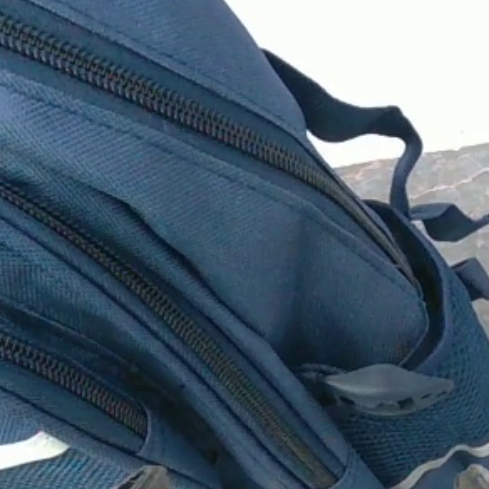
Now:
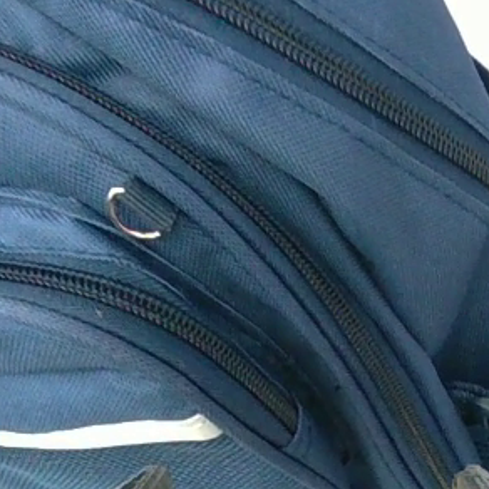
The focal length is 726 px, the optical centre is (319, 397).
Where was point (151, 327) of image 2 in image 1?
out of view
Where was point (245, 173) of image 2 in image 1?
[44, 190]
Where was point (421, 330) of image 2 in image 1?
[256, 320]
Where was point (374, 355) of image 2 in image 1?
[209, 350]
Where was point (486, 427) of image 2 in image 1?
[341, 404]
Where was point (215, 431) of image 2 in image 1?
[61, 446]
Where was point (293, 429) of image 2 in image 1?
[143, 433]
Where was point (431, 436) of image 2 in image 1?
[285, 420]
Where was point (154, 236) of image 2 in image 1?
out of view
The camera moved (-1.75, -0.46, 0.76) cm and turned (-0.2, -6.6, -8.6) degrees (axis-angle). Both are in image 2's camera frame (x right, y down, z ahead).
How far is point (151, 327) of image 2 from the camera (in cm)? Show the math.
Match in image 1: out of view, so can't triangulate
Estimated depth: about 14.9 cm
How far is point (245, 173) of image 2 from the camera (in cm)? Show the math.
Match in image 1: (44, 190)
Lens distortion: small
Without the rotation = (44, 190) rotated by (0.2, 6.6, 8.6) degrees = (168, 163)
Shift in x = 168 - 245 = -77 px
Pixels from centre = 168 - 319 = -151 px
Depth = (focal length * move right - pixels from centre * move ahead) / shift = (726 * (-1.75) - (-151) * 0.76) / (-77) = (-1270.5 - (-114.76)) / (-77) = -1155.74 / (-77) = 15.0 cm
